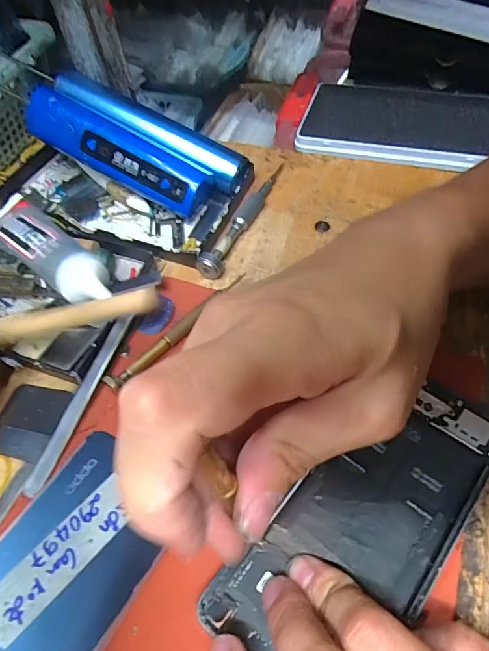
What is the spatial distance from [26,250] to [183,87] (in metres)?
0.449

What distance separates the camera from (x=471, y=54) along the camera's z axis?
387 millimetres

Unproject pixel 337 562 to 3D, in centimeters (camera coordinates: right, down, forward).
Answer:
(4.0, 10.2, 18.7)

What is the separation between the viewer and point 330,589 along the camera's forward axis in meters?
0.168

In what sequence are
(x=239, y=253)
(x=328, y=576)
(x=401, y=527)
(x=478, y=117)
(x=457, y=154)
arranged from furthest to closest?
(x=478, y=117) → (x=457, y=154) → (x=239, y=253) → (x=401, y=527) → (x=328, y=576)

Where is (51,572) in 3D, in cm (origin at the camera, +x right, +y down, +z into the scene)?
(-8.3, 10.7, 18.9)

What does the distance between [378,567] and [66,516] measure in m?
0.142

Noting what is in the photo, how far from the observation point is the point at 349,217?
0.321 metres

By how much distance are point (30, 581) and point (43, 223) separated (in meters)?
0.202

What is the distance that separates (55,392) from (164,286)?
94mm

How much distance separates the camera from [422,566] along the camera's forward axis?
0.185m

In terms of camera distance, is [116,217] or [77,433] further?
[116,217]

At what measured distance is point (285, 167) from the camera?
354 mm

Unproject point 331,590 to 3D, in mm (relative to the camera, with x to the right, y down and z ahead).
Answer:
(33, 102, 168)

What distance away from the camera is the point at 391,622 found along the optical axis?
0.480 ft

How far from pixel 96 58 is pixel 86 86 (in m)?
0.020

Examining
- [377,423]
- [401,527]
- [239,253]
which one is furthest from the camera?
[239,253]

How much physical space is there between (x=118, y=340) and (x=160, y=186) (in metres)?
0.113

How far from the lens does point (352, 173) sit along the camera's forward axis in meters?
0.346

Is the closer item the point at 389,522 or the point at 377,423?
the point at 377,423

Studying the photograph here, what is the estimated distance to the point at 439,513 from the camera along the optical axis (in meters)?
0.195

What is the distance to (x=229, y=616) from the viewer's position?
180 mm

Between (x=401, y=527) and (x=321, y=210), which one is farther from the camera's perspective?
(x=321, y=210)
